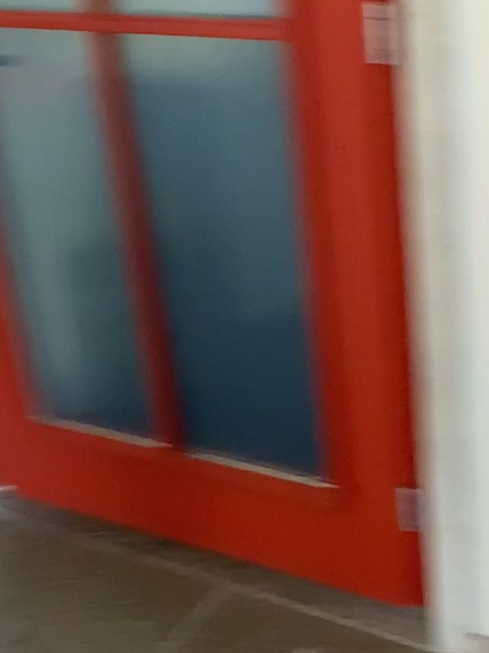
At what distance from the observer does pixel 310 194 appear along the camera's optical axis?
195 cm

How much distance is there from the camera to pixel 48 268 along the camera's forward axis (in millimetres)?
2371

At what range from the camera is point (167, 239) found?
2.21m

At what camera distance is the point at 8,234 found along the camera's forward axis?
2485 millimetres

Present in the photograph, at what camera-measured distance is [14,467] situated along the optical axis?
105 inches

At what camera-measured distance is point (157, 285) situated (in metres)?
2.27

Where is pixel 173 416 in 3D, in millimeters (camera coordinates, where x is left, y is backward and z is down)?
(137, -2370, 176)

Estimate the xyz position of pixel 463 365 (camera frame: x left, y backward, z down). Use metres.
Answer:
(-0.34, -1.86, 0.06)

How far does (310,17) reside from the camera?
1.81 m

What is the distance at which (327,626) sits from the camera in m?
2.26

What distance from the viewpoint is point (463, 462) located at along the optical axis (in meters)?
1.94
